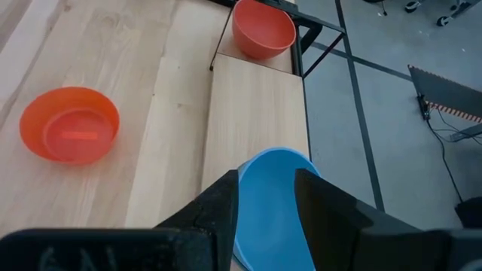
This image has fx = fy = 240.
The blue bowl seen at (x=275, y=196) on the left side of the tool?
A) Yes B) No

B) No

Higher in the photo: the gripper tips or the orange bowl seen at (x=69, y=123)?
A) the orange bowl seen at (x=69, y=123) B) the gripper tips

A) the orange bowl seen at (x=69, y=123)

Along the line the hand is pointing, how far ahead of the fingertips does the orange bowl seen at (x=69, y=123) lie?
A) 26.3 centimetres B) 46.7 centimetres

A) 26.3 centimetres

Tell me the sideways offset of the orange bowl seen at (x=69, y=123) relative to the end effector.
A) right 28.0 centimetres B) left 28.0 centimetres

B) left 28.0 centimetres

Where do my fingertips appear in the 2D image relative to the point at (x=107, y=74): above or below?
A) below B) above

A) below

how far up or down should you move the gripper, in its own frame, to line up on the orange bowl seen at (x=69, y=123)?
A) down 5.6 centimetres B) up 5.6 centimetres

A) down 5.6 centimetres

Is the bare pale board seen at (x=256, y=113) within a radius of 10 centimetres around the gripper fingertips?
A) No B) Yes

A) No

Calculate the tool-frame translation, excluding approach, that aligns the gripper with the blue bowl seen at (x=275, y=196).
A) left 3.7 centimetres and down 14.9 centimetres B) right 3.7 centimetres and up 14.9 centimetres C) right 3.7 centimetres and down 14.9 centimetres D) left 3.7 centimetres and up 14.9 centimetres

C) right 3.7 centimetres and down 14.9 centimetres

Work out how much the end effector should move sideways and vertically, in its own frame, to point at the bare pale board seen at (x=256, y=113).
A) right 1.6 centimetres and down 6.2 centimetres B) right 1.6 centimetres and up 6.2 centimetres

A) right 1.6 centimetres and down 6.2 centimetres

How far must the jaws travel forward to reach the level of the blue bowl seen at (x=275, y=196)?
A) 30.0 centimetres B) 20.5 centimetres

B) 20.5 centimetres

